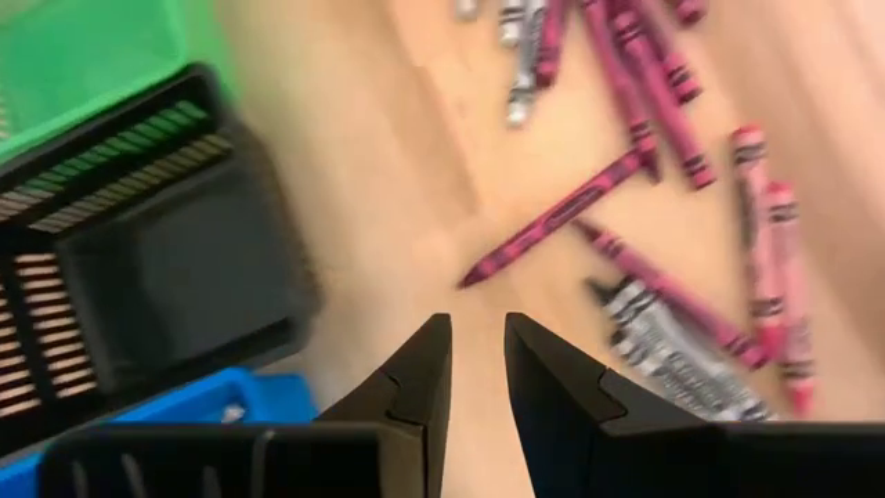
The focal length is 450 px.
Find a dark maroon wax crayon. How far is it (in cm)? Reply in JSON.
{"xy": [559, 216], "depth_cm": 18.8}
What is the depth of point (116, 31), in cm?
23.0
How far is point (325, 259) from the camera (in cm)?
21.0
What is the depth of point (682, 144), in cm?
17.9
